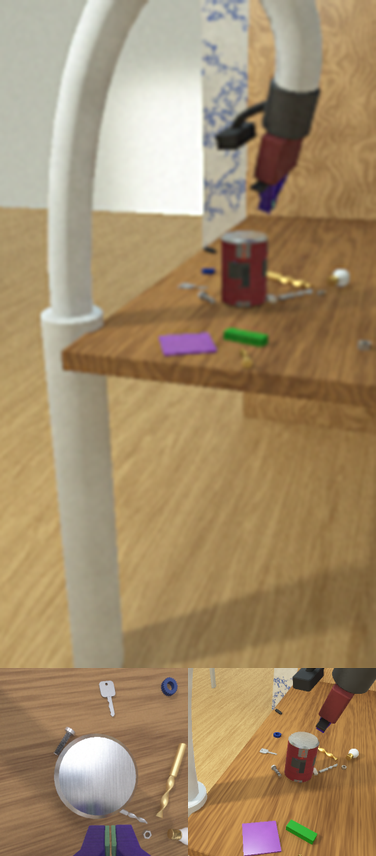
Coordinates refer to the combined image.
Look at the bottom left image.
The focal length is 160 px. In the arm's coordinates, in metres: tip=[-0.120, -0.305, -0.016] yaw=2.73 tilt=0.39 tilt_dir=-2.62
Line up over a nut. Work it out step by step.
Nut: pixel (147, 835)
Spot straight below the gripper: (97, 818)
Offset right in the image ≈ 0.102 m
Offset up in the image ≈ -0.064 m
Image right, in the arm's axes = (cos(yaw), sin(yaw)) = (cos(2.73), sin(2.73)) = (-0.916, 0.400)
Image up, in the arm's axes = (-sin(yaw), cos(yaw)) = (-0.400, -0.916)
Move = offset right × image right + offset up × image up = 0.102 × (-0.916, 0.400) + (-0.064) × (-0.400, -0.916) = (-0.068, 0.099) m
New position = tip + move = (-0.120, -0.305) + (-0.068, 0.099) = (-0.188, -0.206) m
Distance to move = √((-0.068)² + 0.099²) = 0.120 m
Lined up to begin with (within 0.02 m)? 0.120 ≥ 0.02, so no
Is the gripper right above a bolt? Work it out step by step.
Bolt: pixel (64, 740)
Spot straight below the gripper: (97, 818)
Offset right in the image ≈ -0.027 m
Offset up in the image ≈ 0.087 m
Image right, in the arm's axes = (cos(yaw), sin(yaw)) = (cos(2.73), sin(2.73)) = (-0.916, 0.400)
Image up, in the arm's axes = (-sin(yaw), cos(yaw)) = (-0.400, -0.916)
Move = offset right × image right + offset up × image up = -0.027 × (-0.916, 0.400) + 0.087 × (-0.400, -0.916) = (-0.010, -0.090) m
New position = tip + move = (-0.120, -0.305) + (-0.010, -0.090) = (-0.130, -0.395) m
Distance to move = √((-0.010)² + (-0.090)²) = 0.091 m
Lined up (within 0.02 m)? 0.091 ≥ 0.02, so no
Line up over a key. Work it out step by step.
Key: pixel (108, 693)
Spot straight below the gripper: (97, 818)
Offset right in the image ≈ 0.037 m
Offset up in the image ≈ 0.159 m
Image right, in the arm's axes = (cos(yaw), sin(yaw)) = (cos(2.73), sin(2.73)) = (-0.916, 0.400)
Image up, in the arm's axes = (-sin(yaw), cos(yaw)) = (-0.400, -0.916)
Move = offset right × image right + offset up × image up = 0.037 × (-0.916, 0.400) + 0.159 × (-0.400, -0.916) = (-0.097, -0.131) m
New position = tip + move = (-0.120, -0.305) + (-0.097, -0.131) = (-0.217, -0.436) m
Distance to move = √((-0.097)² + (-0.131)²) = 0.163 m
Lined up to begin with (within 0.02 m)? 0.163 ≥ 0.02, so no
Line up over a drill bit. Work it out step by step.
Drill bit: pixel (133, 815)
Spot straight below the gripper: (97, 818)
Offset right in the image ≈ 0.074 m
Offset up in the image ≈ -0.028 m
Image right, in the arm's axes = (cos(yaw), sin(yaw)) = (cos(2.73), sin(2.73)) = (-0.916, 0.400)
Image up, in the arm's axes = (-sin(yaw), cos(yaw)) = (-0.400, -0.916)
Move = offset right × image right + offset up × image up = 0.074 × (-0.916, 0.400) + (-0.028) × (-0.400, -0.916) = (-0.057, 0.055) m
New position = tip + move = (-0.120, -0.305) + (-0.057, 0.055) = (-0.177, -0.250) m
Distance to move = √((-0.057)² + 0.055²) = 0.079 m
Lined up to begin with (within 0.02 m)? 0.079 ≥ 0.02, so no
